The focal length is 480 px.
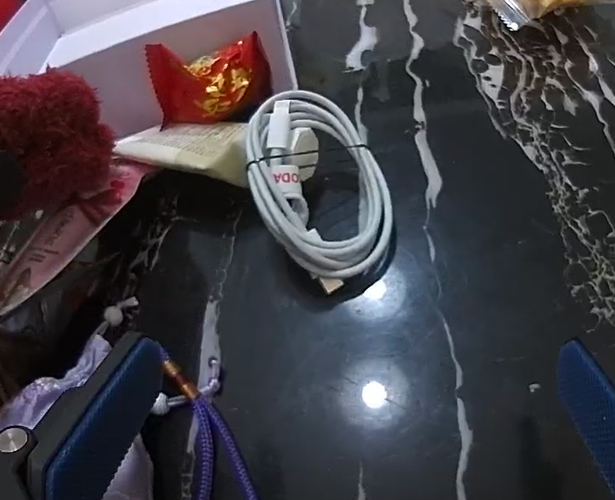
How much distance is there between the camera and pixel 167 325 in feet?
0.591

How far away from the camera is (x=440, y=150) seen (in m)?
0.203

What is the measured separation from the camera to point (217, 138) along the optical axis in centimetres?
20.8

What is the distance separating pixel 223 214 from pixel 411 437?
0.122 m

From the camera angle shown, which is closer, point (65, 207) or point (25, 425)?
point (25, 425)

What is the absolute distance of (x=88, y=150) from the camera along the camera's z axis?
162 mm

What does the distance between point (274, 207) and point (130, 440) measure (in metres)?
0.095

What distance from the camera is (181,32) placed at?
213 millimetres

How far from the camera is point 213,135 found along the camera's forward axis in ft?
0.689

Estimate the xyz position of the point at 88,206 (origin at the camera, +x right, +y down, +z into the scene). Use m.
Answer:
(-0.090, -0.016, 0.182)

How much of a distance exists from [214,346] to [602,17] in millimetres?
302

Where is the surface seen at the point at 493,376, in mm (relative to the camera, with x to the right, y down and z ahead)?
(58, 42, 142)

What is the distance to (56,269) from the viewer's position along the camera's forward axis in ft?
0.504

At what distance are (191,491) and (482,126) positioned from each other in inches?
7.59

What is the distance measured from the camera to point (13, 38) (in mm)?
313

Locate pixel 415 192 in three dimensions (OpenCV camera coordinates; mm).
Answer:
(44, -23, 193)

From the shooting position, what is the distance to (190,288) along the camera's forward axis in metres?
0.188

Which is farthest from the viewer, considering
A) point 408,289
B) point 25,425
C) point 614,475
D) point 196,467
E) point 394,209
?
point 394,209

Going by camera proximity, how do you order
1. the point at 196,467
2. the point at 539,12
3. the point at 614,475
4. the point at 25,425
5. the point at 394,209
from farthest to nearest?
the point at 539,12 → the point at 394,209 → the point at 196,467 → the point at 25,425 → the point at 614,475

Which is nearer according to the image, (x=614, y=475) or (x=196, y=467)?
(x=614, y=475)

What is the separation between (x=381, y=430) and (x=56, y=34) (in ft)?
1.452

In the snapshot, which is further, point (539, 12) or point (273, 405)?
point (539, 12)

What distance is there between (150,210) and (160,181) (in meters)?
0.018
